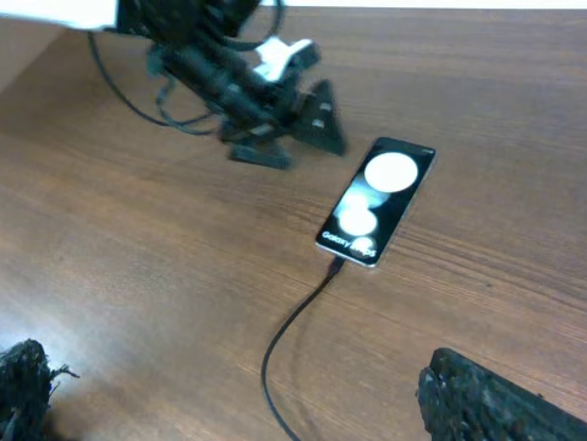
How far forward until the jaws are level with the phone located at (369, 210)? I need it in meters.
around 0.333 m
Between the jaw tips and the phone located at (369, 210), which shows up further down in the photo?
the jaw tips
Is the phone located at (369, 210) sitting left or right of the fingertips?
right
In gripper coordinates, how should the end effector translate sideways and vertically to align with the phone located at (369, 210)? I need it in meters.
right 0.142 m, then down 0.102 m
